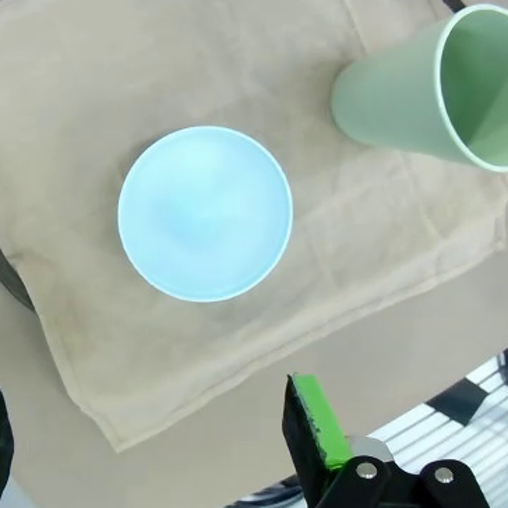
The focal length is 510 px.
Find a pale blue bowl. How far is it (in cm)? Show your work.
Location: (204, 214)
Edge pixels: (205, 126), (205, 302)
Span in the image = 302 - 126 = 176 px
True span ~ 12.4 cm
Depth = focal length * true span / span in the image = 510 * 12.4 / 176 = 35.9 cm
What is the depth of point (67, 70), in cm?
34.6
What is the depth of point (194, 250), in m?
0.369
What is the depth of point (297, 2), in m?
0.353
